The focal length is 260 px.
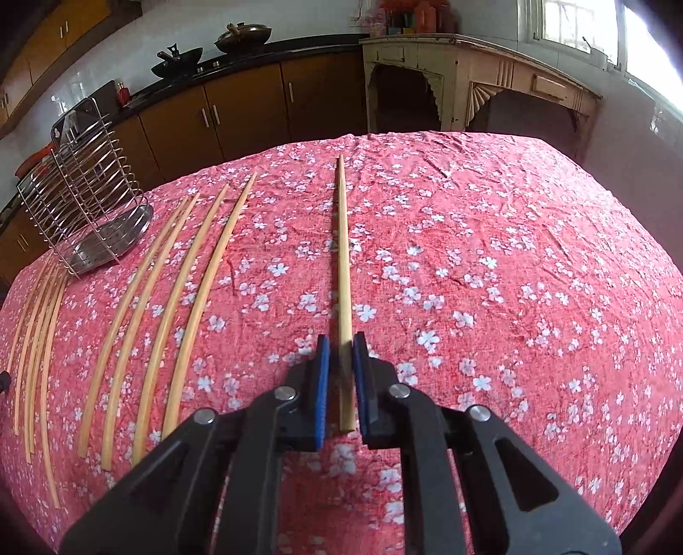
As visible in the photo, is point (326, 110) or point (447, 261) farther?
point (326, 110)

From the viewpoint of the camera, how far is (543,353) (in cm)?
11.0

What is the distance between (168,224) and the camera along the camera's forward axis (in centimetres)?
20.8

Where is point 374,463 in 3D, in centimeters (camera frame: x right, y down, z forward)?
(1.4, 7.8, 9.0)

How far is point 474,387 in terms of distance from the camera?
0.106m

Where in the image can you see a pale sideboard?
(470, 77)

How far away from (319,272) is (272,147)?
1276 mm

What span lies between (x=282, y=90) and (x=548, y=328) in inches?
51.69

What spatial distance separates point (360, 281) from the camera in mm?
154

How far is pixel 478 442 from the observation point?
0.055 meters

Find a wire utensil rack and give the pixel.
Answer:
(86, 205)

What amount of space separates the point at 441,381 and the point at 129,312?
21.2cm

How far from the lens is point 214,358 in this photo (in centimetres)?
12.6

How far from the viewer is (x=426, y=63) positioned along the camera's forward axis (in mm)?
500

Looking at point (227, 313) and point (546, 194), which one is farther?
point (546, 194)

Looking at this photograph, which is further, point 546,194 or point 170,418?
point 546,194

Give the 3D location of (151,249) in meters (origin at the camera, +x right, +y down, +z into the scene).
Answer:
(-0.164, -0.025, 0.185)

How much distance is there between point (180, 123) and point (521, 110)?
5.251 ft

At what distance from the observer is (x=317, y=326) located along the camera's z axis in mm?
136
